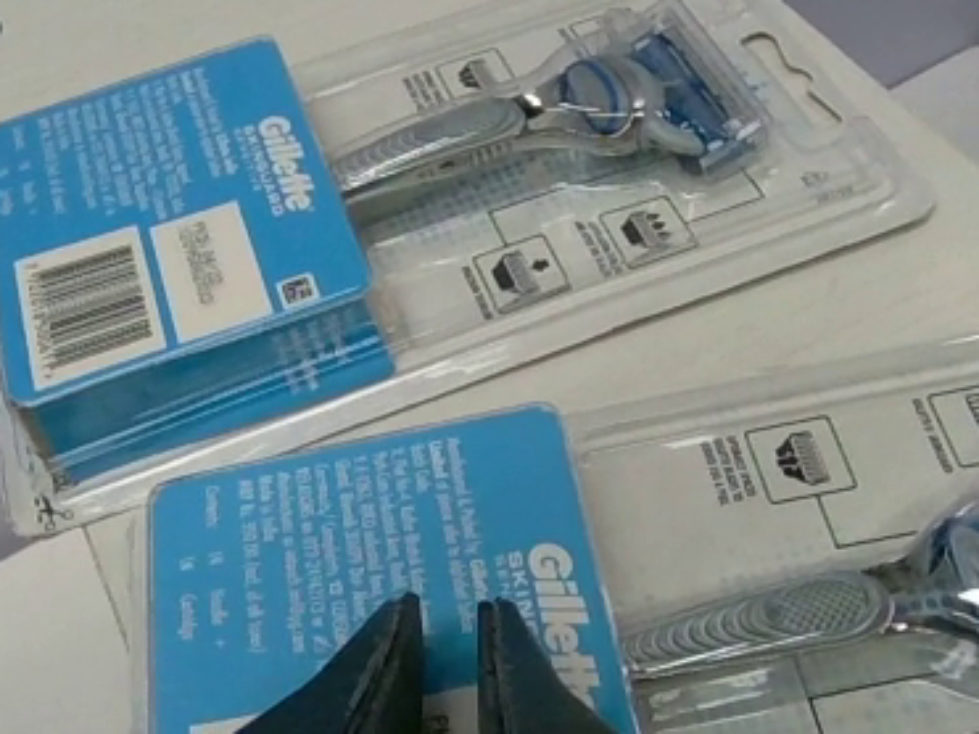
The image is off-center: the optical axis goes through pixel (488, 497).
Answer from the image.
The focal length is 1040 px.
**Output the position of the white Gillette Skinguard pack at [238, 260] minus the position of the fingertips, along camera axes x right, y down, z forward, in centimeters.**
[-4.2, -6.2, 4.7]

